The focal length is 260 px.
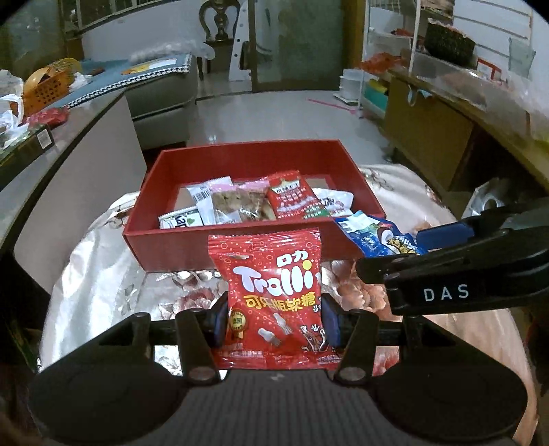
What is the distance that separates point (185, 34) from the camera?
2046mm

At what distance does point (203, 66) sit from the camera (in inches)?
91.41

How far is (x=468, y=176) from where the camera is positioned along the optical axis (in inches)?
23.25

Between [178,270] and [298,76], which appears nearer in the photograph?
[178,270]

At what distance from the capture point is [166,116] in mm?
747

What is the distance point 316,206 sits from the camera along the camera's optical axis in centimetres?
29.9

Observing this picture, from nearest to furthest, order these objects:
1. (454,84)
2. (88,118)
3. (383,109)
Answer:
(88,118) < (454,84) < (383,109)

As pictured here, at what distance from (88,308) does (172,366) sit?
0.463 ft

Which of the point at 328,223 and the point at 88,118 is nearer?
the point at 328,223

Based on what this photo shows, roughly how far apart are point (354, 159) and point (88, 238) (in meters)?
0.971

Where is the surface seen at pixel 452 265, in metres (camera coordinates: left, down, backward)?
(-0.070, 0.011, -0.084)

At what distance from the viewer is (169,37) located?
6.665 feet

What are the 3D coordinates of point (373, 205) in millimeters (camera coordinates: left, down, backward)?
(-112, -38, -279)

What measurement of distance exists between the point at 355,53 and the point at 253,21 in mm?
747

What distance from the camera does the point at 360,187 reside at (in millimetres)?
310

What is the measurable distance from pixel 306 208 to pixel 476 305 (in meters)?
0.238

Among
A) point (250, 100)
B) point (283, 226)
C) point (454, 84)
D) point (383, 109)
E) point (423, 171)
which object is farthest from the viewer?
point (250, 100)

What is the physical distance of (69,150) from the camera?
0.316 metres

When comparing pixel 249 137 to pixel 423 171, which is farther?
pixel 249 137

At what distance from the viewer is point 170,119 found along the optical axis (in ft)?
2.509

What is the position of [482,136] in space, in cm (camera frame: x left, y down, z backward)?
(-55.7, -27.6, -48.2)

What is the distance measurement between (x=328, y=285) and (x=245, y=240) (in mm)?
147

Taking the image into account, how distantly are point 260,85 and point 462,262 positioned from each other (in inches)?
76.52
